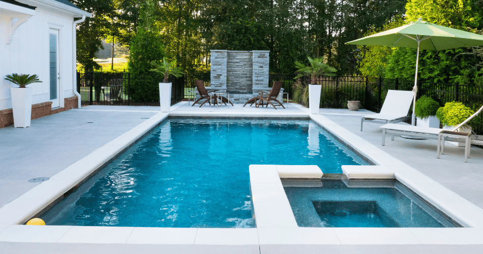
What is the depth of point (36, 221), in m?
3.518
